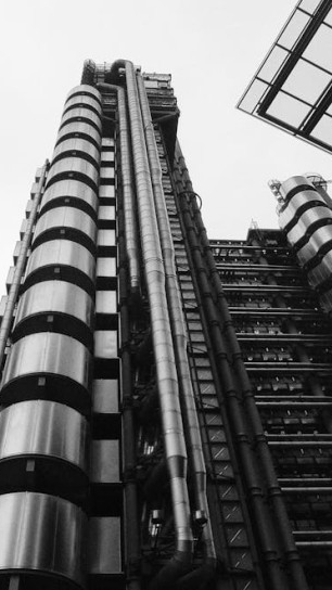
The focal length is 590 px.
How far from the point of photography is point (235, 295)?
4463 centimetres

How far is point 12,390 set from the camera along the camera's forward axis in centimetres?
2649

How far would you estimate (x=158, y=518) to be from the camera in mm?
24373

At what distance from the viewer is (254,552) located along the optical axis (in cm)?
2215

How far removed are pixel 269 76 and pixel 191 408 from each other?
12.9 meters

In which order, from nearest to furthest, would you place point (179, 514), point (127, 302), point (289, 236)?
1. point (179, 514)
2. point (127, 302)
3. point (289, 236)

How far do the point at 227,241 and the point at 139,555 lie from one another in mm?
36976

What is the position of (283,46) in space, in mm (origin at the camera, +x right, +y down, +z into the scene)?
(3753, -7994, 18982)

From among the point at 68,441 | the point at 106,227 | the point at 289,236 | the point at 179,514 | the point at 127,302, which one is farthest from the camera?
the point at 289,236

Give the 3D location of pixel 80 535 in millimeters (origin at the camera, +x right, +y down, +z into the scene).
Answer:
(-3121, 8713, 21641)

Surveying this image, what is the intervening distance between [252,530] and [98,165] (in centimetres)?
2926

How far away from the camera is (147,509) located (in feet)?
81.1

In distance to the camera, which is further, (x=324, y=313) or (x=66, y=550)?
(x=324, y=313)

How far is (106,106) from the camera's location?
57904 mm

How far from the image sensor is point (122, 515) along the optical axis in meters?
25.9

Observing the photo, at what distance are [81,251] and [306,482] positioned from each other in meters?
17.1

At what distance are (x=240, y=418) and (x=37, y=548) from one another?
11.5 metres

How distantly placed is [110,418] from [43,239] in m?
12.1

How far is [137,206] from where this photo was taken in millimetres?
36829

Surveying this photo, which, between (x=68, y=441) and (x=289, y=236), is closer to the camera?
(x=68, y=441)

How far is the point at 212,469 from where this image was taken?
24977mm

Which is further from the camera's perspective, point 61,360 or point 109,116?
point 109,116

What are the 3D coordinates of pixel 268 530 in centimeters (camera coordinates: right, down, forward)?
(398, 924, 2382)
